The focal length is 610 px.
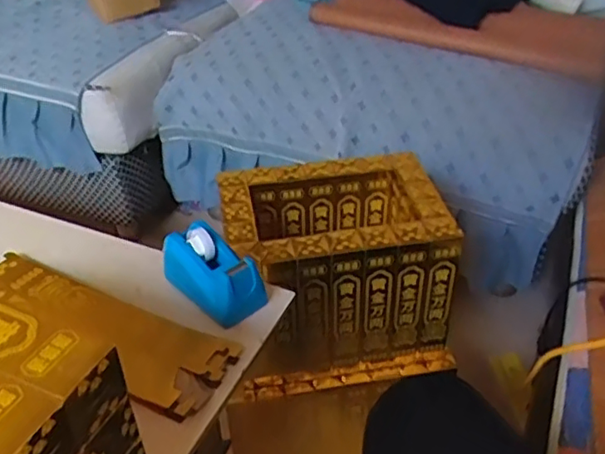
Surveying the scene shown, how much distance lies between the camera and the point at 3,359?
0.337 meters

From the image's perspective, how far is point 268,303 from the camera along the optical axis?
0.621 m

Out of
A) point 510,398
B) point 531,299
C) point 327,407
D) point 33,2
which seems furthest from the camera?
point 33,2

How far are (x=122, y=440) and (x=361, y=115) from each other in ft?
2.972

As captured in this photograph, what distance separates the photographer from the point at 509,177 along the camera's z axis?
1121mm

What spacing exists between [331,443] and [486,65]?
0.738 m

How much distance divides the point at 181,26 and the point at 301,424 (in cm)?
94.2

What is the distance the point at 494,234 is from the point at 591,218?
18.2cm

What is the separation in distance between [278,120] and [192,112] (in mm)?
204

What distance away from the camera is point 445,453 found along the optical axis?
0.631 m

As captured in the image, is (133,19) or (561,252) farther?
(133,19)

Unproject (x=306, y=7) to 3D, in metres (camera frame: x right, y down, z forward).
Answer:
(0.009, -0.505, 1.412)

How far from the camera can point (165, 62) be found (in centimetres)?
134.3

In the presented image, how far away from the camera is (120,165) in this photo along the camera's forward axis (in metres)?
1.367

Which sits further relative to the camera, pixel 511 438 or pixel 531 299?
pixel 531 299

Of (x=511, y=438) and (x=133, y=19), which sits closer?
(x=511, y=438)

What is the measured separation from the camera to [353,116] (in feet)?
3.903

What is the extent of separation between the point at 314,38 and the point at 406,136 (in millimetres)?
311

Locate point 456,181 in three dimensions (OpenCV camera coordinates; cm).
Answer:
(29.3, -8.6, 116.6)

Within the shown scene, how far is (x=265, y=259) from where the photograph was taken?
756 mm

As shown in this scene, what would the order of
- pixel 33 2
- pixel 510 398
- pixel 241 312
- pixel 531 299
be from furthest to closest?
pixel 33 2 → pixel 531 299 → pixel 510 398 → pixel 241 312

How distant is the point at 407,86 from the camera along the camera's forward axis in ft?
3.888

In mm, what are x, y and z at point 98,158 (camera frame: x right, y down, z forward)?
(-447, -150, 1341)
